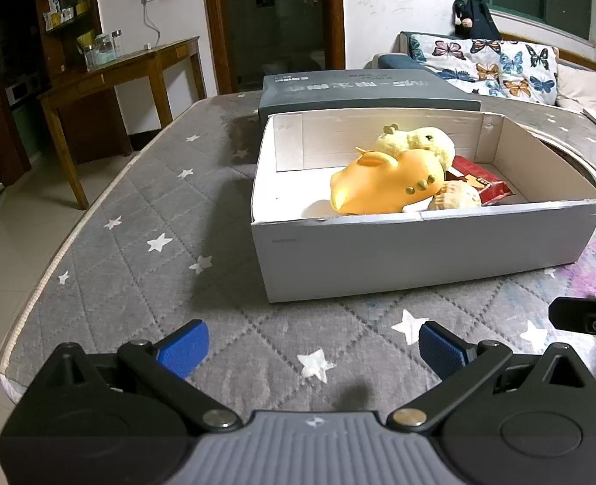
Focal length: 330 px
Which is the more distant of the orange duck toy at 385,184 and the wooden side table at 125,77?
The wooden side table

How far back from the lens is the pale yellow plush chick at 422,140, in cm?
25.9 centimetres

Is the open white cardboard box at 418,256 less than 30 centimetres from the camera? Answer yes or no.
Yes

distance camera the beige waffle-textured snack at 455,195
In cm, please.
22.5 centimetres

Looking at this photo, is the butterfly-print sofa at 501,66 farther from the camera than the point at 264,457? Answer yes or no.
Yes

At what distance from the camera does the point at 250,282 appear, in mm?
234 millimetres

